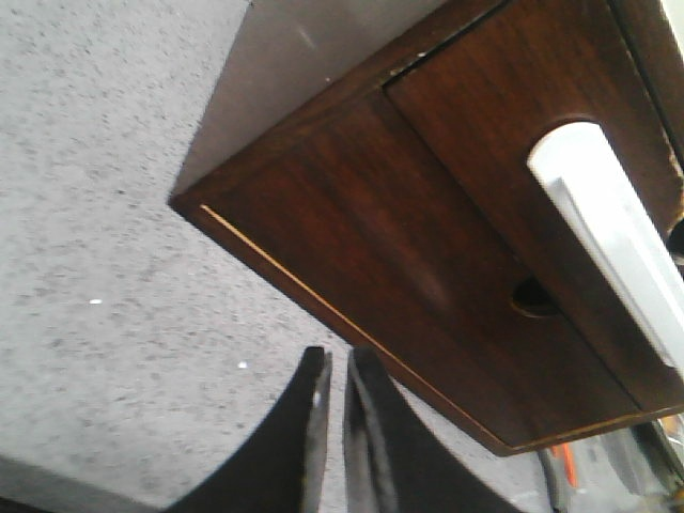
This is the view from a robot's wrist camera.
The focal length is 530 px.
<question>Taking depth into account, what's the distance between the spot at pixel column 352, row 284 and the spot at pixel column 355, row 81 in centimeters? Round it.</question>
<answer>12</answer>
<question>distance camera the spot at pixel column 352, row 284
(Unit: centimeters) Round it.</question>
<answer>28</answer>
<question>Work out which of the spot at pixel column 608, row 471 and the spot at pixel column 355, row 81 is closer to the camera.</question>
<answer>spot at pixel column 355, row 81</answer>
